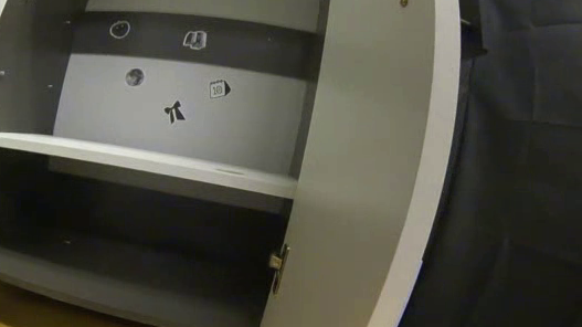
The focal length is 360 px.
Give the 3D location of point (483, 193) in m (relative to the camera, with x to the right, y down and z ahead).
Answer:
(0.625, 0.085, 1.017)

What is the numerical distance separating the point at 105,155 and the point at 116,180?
26.9 centimetres

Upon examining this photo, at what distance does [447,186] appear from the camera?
3.869 ft

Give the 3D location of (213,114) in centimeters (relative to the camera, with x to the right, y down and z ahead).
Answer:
(-13.9, -10.5, 63.8)

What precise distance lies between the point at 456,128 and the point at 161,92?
1014 millimetres

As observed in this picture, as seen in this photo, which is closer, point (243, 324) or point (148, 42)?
point (243, 324)

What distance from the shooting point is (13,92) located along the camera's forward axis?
0.444 metres

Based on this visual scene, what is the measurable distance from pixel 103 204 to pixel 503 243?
1050mm

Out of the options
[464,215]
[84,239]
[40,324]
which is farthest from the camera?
[464,215]

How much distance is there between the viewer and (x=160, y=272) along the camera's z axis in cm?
53.1

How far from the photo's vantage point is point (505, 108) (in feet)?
3.268

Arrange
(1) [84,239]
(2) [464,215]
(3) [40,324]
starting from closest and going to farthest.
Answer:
(3) [40,324] < (1) [84,239] < (2) [464,215]

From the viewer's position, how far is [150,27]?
0.617m

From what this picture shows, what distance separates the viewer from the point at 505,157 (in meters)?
0.963

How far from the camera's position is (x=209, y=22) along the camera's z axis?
631 millimetres

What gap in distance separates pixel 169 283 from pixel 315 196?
1.074 ft

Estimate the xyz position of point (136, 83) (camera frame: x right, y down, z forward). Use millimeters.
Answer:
(-286, -183, 617)

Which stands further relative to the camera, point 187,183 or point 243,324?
point 187,183

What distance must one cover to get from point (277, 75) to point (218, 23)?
0.166 metres

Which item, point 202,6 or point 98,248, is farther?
point 202,6

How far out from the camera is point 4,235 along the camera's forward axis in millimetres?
457

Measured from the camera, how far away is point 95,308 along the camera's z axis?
0.379 meters

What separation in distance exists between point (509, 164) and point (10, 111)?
1.240 m
